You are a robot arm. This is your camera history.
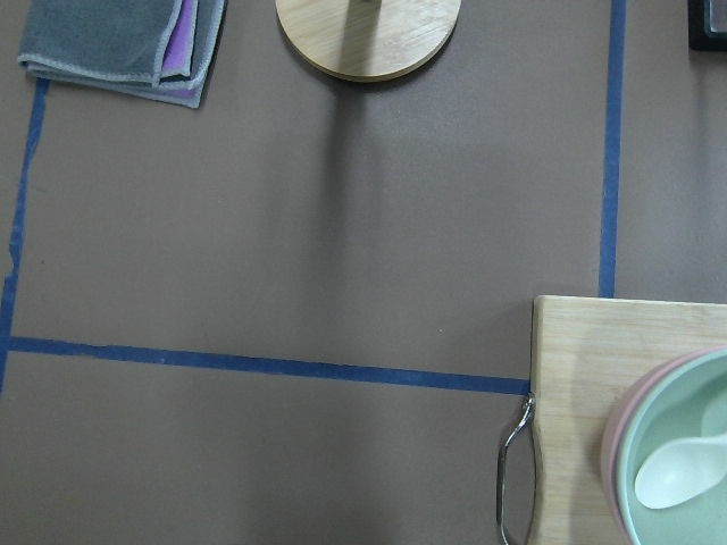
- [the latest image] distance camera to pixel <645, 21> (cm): 36.0
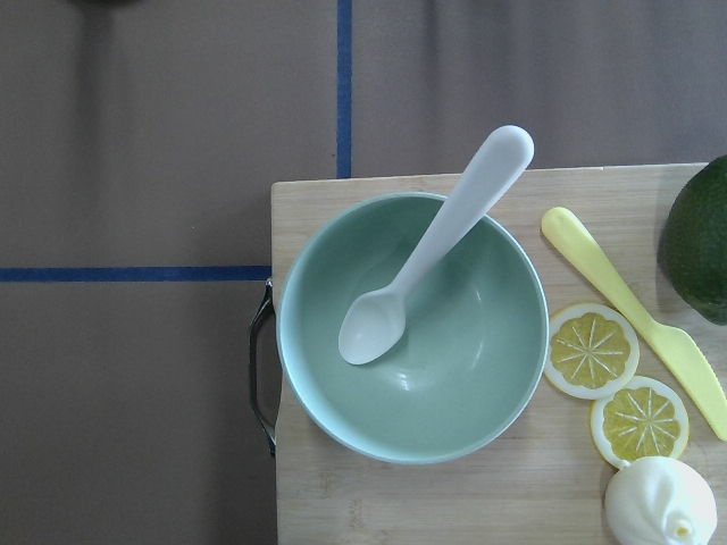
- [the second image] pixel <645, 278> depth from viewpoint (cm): 32.3
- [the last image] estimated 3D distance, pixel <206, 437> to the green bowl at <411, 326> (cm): 16.4
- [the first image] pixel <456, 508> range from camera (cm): 33.3
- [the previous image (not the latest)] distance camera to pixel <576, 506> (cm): 31.5
